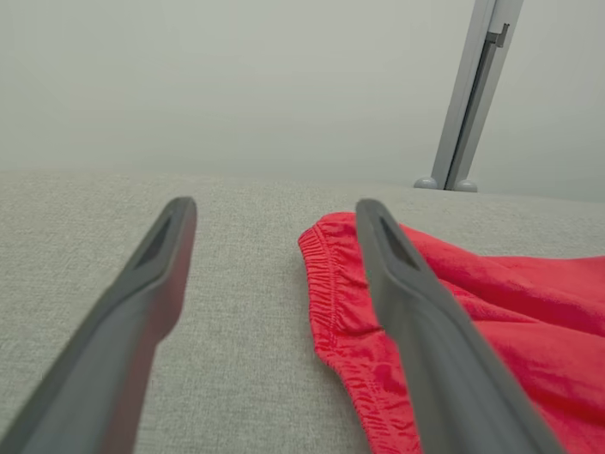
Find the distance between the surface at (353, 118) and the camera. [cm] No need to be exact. 69 cm.
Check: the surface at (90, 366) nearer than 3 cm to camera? No
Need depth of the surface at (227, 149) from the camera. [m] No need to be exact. I'd estimate 0.73 m.
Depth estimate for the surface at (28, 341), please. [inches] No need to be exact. That's 10 in.
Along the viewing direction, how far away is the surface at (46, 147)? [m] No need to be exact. It's about 0.74 m away.
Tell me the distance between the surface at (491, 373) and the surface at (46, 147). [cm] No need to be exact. That's roughly 85 cm.
